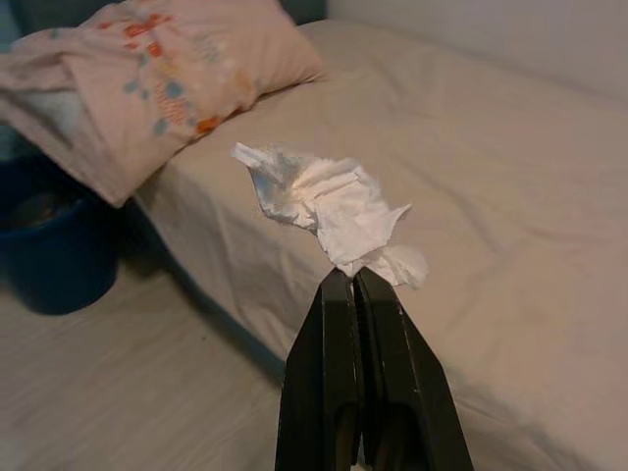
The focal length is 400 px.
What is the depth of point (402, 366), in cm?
7.1
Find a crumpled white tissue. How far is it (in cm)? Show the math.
Position in the image: (330, 211)
Edges: (314, 234), (362, 167)
Apparent size = √((362 − 314)² + (234 − 167)²) = 82 px
Actual size ≈ 2.6 cm
Distance from the camera = focal length × actual size ÷ apparent size = 400 × 2.6 ÷ 82 = 12.7 cm
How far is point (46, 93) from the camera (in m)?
0.699
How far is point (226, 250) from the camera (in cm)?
63.2
